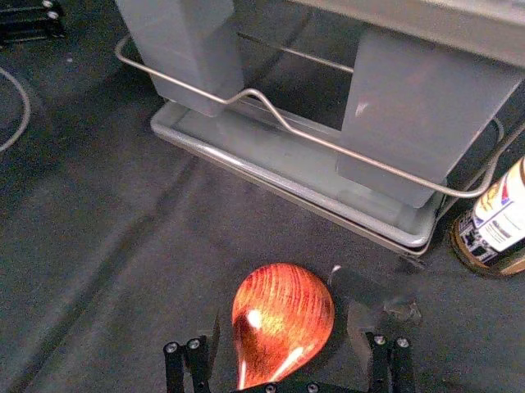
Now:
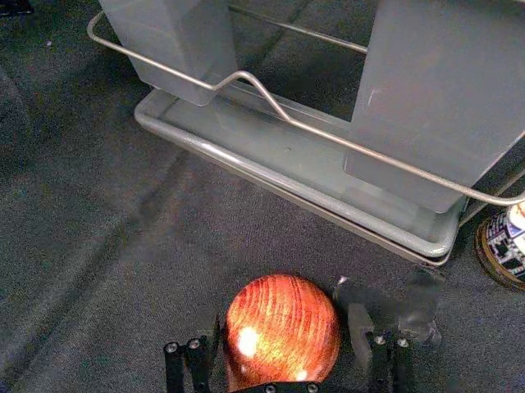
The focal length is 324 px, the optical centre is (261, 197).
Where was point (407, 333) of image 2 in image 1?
[391, 313]
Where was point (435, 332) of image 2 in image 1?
[415, 311]
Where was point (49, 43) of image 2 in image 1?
[70, 60]
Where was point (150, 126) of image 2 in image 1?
[164, 134]
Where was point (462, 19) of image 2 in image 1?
[422, 53]
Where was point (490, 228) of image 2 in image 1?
[461, 221]
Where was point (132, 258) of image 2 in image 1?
[149, 250]
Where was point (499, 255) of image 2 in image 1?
[468, 244]
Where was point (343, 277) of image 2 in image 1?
[336, 266]
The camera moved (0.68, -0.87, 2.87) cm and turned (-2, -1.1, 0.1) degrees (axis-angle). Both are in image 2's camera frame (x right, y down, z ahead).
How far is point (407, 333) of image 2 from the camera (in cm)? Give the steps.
Same point in image 1: (391, 313)
Lens distortion: small
With the camera's turn undone = (391, 313) rotated by (2, 1.1, -0.1) degrees = (397, 301)
Shift in y = 301 − 333 = -32 px
Pixels from centre = 301 − 197 = 104 px
Depth = (focal length × move down − pixels from centre × move ahead) ÷ shift = (324 × (-0.87) − 104 × 2.87) ÷ (-32) = (-281.88 − 298.48) ÷ (-32) = -580.36 ÷ (-32) = 18.1 cm
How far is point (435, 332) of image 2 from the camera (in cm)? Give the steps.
Same point in image 1: (415, 311)
Lens distortion: small
With the camera's turn undone = (415, 311) rotated by (2, 1.1, -0.1) degrees = (421, 299)
Shift in y = 299 − 332 = -33 px
Pixels from centre = 299 − 197 = 102 px
Depth = (focal length × move down − pixels from centre × move ahead) ÷ shift = (324 × (-0.87) − 102 × 2.87) ÷ (-33) = (-281.88 − 292.74) ÷ (-33) = -574.62 ÷ (-33) = 17.4 cm
